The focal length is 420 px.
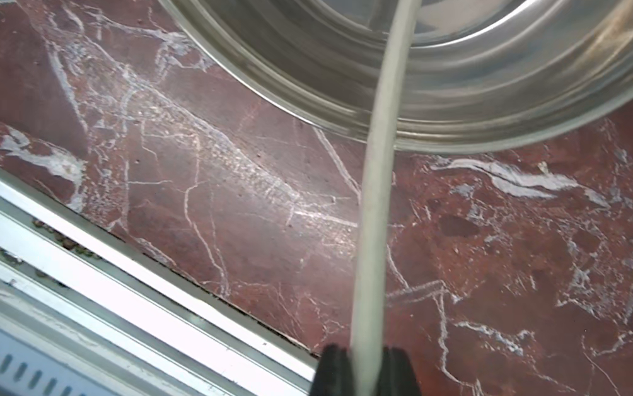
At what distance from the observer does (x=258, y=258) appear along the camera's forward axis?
31.1 cm

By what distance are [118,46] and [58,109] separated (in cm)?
5.5

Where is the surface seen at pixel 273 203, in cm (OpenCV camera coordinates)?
(-2.7, 0.1, 29.7)

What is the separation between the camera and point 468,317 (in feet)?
1.028

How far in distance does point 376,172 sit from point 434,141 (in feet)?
0.223

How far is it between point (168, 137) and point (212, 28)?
5.74 inches

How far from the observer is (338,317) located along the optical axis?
1.052ft

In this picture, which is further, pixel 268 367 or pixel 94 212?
pixel 268 367

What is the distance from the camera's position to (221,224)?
30.5 centimetres

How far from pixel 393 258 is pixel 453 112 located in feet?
0.480

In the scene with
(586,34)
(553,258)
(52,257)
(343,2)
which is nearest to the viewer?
(586,34)

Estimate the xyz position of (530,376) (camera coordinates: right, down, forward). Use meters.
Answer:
(0.163, 0.124, 0.325)

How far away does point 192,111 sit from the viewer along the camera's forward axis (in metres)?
0.281

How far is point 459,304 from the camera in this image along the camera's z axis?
311 mm

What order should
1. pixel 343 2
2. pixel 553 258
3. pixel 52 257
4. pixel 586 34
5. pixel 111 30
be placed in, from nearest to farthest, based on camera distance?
1. pixel 586 34
2. pixel 343 2
3. pixel 111 30
4. pixel 553 258
5. pixel 52 257

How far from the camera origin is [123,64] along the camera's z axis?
10.84 inches

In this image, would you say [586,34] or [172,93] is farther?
[172,93]

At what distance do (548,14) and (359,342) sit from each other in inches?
7.99

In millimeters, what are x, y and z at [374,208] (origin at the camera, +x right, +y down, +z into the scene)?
(14, 2, 98)

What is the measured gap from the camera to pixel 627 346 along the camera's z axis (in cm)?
31.1

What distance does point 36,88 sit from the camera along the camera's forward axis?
28.5 centimetres

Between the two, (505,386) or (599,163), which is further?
(505,386)

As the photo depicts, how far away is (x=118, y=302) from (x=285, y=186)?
0.461 feet
